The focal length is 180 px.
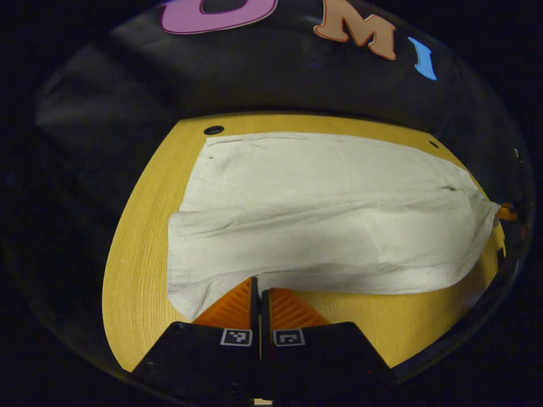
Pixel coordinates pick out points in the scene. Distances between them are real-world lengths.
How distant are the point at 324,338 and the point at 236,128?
1.316 feet

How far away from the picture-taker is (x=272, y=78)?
12.82 inches

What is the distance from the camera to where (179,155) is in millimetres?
291

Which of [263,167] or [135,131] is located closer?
[263,167]

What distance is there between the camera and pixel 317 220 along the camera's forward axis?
0.729 ft

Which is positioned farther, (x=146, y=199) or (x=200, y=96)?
(x=200, y=96)

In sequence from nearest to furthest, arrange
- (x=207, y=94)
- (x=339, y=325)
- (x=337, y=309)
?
(x=339, y=325) → (x=337, y=309) → (x=207, y=94)

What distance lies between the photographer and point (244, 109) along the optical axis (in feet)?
1.324

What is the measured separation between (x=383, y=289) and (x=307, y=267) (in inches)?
3.99

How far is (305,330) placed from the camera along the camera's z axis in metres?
0.063

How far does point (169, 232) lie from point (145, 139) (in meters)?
0.452

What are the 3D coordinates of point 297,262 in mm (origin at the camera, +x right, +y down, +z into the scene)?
(28, 72, 185)

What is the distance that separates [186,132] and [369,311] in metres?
0.482

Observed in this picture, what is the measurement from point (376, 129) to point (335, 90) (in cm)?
15.8

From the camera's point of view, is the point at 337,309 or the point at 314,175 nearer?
the point at 337,309

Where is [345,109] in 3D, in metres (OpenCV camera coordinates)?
(0.208, -0.295, 0.407)

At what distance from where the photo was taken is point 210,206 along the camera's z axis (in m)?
0.221

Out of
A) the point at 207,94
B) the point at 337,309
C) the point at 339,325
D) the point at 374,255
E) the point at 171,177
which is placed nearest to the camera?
the point at 339,325

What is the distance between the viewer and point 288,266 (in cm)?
18.0

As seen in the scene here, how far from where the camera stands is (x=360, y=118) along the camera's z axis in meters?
0.419

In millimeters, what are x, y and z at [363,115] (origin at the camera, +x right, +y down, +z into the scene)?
(267, -287, 411)

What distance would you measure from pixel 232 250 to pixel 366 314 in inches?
6.94

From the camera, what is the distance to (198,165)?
0.267m
